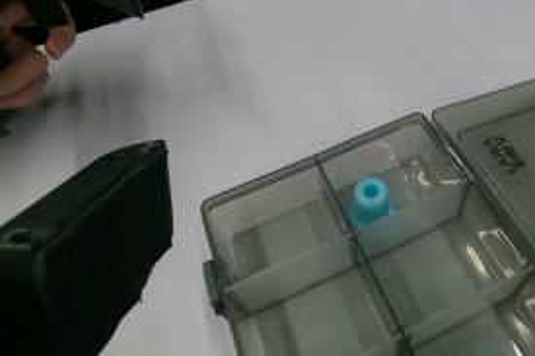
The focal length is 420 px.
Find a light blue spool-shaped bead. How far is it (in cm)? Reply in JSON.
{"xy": [372, 205], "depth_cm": 21.1}
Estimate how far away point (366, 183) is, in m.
0.218
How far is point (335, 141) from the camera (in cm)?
28.4
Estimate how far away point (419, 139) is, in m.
0.251
